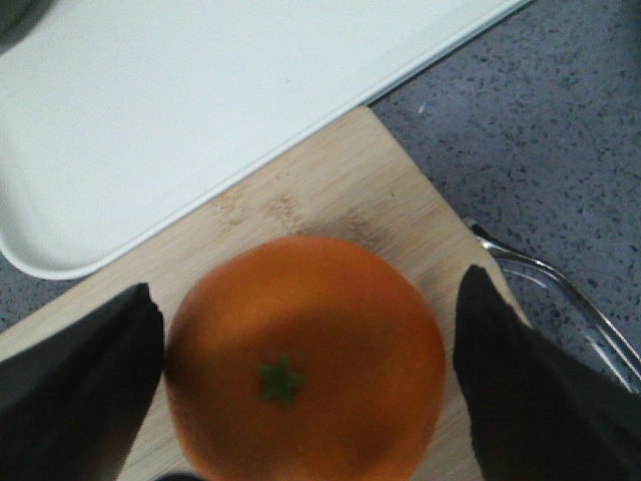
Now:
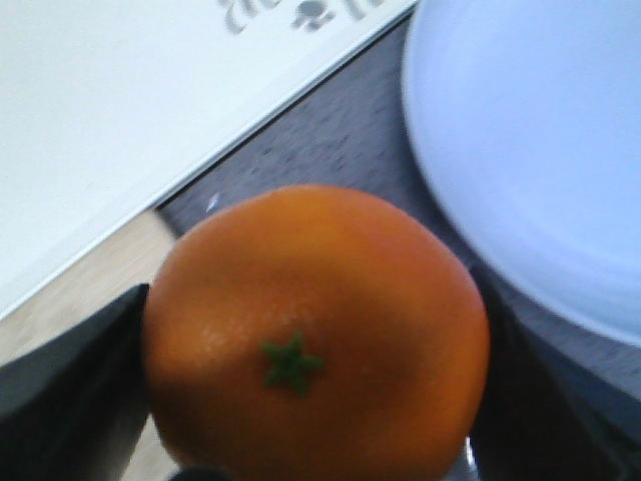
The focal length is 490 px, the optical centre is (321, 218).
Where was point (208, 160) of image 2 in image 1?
[424, 60]
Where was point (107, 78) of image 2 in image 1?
out of view
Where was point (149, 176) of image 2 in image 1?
[353, 75]
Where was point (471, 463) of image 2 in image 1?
out of view
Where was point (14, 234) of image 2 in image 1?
[206, 123]
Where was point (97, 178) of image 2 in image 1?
[294, 73]
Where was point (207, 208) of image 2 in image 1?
[415, 115]
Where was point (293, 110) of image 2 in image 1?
[518, 15]
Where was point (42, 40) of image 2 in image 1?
out of view
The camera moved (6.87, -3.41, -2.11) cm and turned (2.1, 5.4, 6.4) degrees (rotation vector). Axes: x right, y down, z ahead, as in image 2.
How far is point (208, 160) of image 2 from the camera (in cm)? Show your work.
In image 1: (424, 60)
Lens distortion: small
Without the rotation = (424, 60) rotated by (-2.1, -5.4, -6.4) degrees = (359, 74)
Parallax in x = 359 - 208 = 151 px
Pixels from centre = 359 - 321 = 38 px
Depth = (focal length * move right - pixels from centre * move ahead) / parallax = (490 * 6.87 - 38 * (-2.11)) / 151 = (3366.3 - (-80.18)) / 151 = 3446.48 / 151 = 22.8 cm
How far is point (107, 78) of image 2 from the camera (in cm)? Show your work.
In image 1: out of view, so can't triangulate
Estimated depth ≈ 25.6 cm
